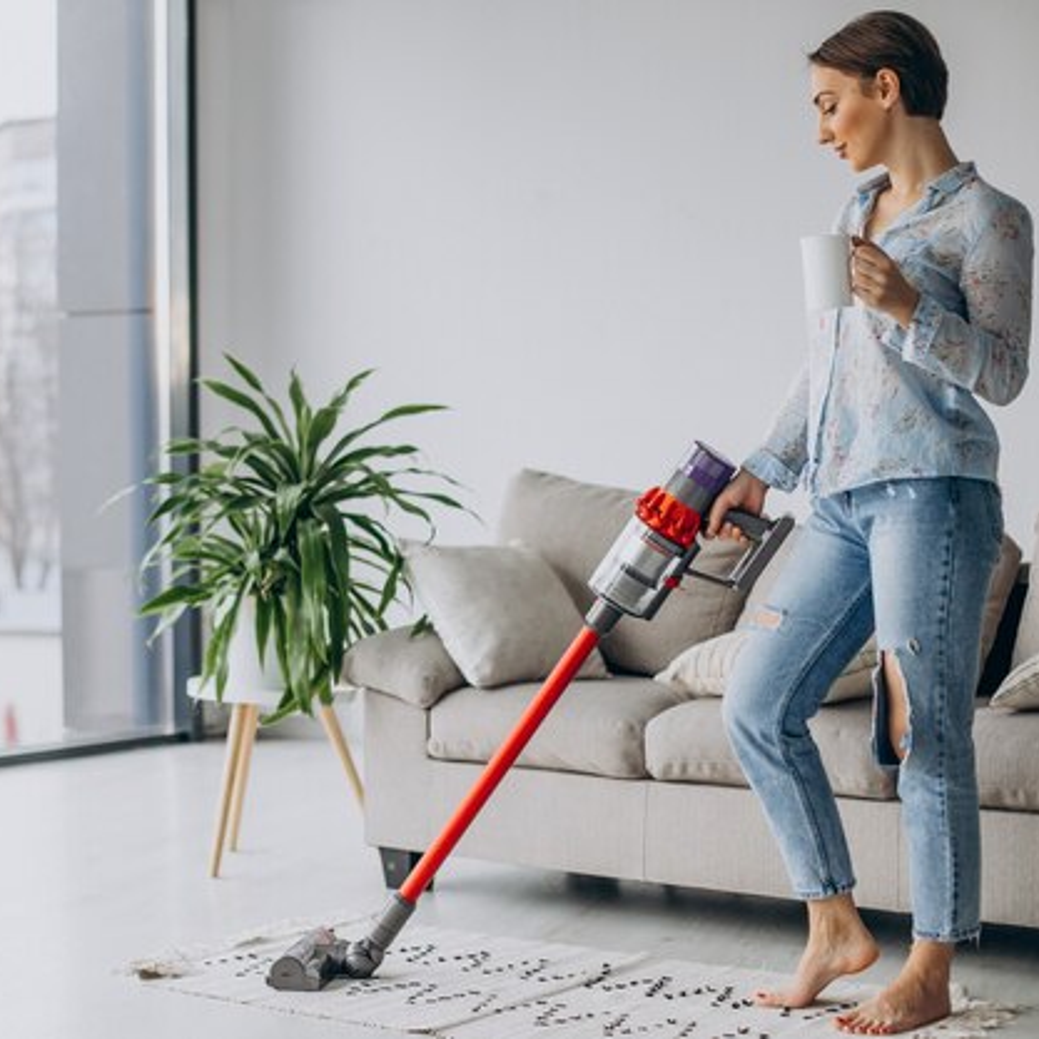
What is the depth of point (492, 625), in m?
3.551
